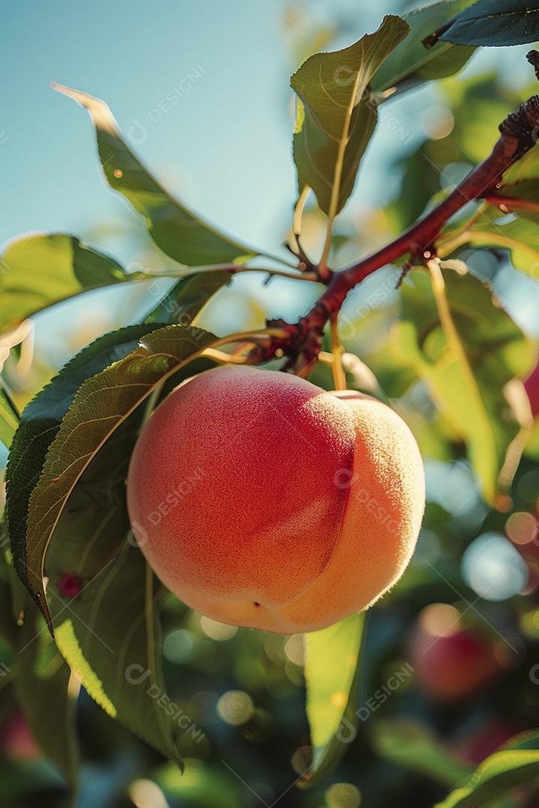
**How wide is the ripe peach seen at [275, 498], for grasping purposes? Give it in cm. Just the number.**
6.9

**Tell me the distance between the camera and the green leaf seen at [99, 427]. Give it in cm. Just the number.**
28.6

**So how far away from us is the ripe peach seen at [275, 498] in this picture? Give it in cm. Just the number.**
28.6

